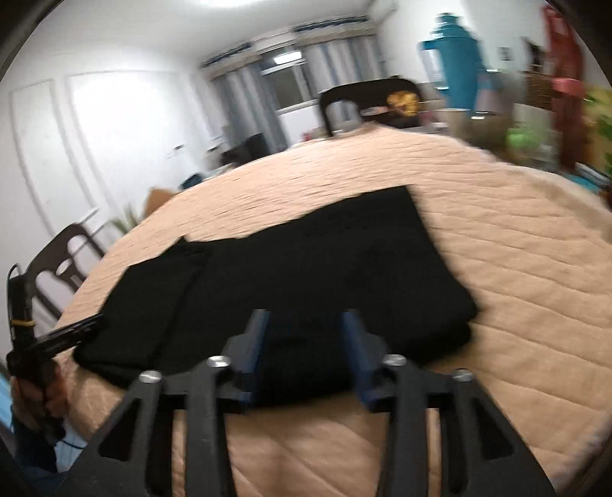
Which is closer to the camera if you compare the table at pixel (210,204) and the pants at pixel (306,267)? The pants
What's the camera depth reading for the spot at (119,170)? 149.9 centimetres
Please tell me the depth of the spot at (335,54) as seen from the camera. 304.9 centimetres
